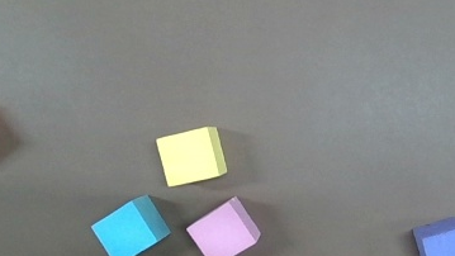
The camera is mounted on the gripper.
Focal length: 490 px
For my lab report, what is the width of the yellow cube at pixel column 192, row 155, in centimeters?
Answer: 6.9
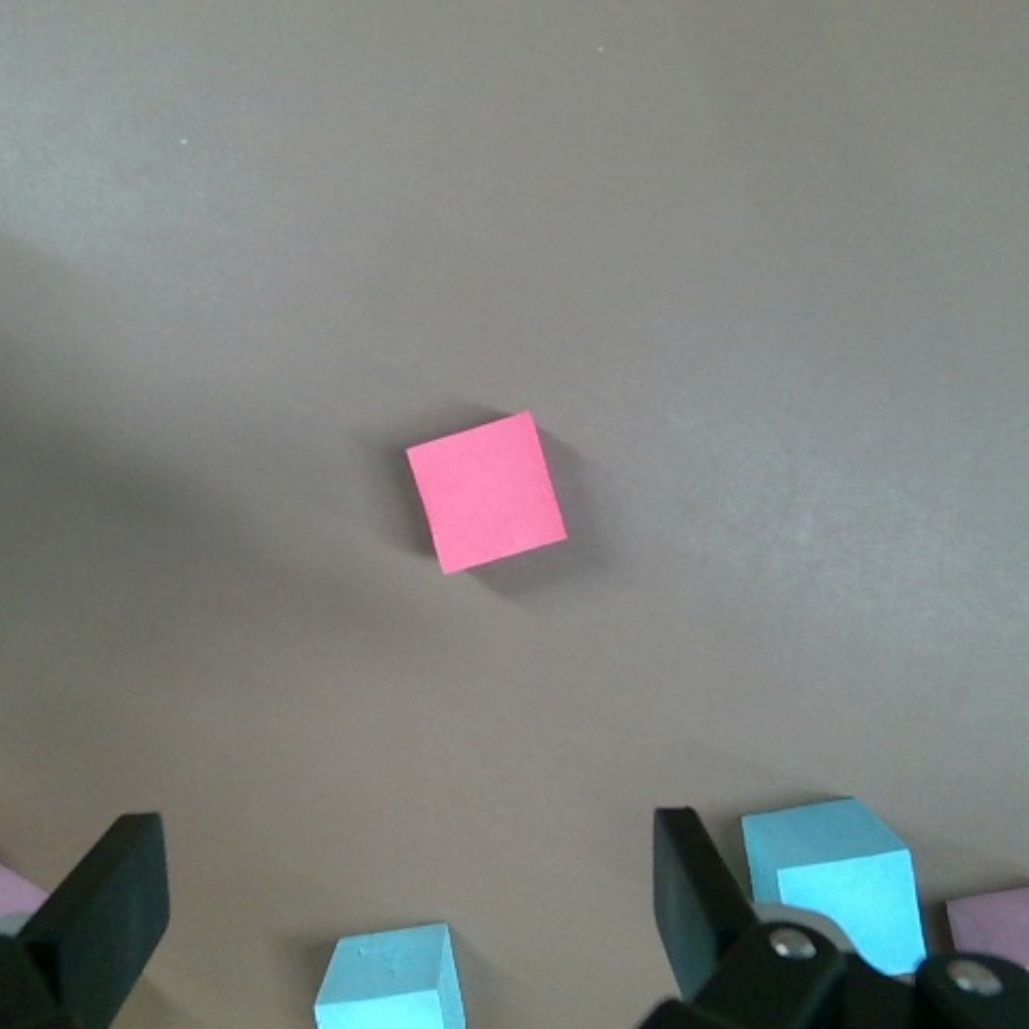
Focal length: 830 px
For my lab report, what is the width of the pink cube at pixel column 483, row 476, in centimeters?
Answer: 5.8
